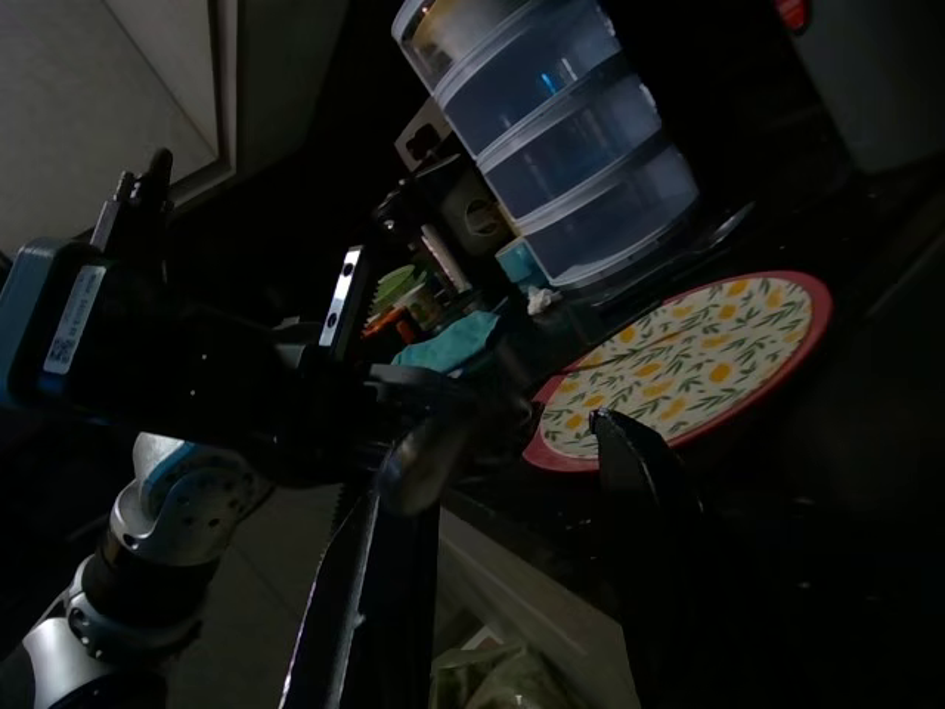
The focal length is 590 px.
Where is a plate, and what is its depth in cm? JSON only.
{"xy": [697, 361], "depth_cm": 37.1}
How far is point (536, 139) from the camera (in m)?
0.701
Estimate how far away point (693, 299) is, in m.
0.453
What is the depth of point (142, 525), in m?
0.265
